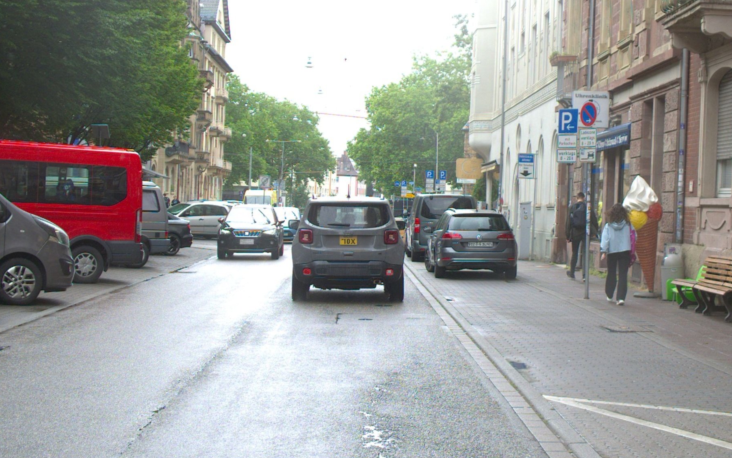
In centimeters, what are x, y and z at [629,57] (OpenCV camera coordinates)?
(572, -369, 3022)

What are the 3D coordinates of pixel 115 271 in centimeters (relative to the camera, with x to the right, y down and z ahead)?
(-459, 77, 2546)

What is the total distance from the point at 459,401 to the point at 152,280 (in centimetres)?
1649

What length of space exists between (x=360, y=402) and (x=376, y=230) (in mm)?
10587

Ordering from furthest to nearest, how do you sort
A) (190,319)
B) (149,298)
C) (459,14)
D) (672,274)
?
(459,14), (672,274), (149,298), (190,319)

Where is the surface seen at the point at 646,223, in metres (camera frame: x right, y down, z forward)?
(4.68, -0.09, 23.27)

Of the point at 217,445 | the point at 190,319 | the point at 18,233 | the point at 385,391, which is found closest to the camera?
the point at 217,445

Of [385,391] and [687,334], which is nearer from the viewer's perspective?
[385,391]

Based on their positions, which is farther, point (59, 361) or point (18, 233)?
point (18, 233)

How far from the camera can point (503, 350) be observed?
14.6 metres

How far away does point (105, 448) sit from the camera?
859cm

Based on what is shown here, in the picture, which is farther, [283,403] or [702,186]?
[702,186]

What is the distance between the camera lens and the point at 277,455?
8468 mm

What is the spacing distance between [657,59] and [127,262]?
35.2 ft

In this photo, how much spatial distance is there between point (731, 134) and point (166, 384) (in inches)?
523

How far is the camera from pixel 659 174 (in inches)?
1051

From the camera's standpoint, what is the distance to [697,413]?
33.7ft

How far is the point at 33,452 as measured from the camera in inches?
328

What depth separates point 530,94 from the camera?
48621 millimetres

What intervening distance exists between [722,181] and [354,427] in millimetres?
14195

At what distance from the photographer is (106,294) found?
22363mm

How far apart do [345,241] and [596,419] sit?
37.6 ft

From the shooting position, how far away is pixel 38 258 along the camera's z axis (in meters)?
20.0
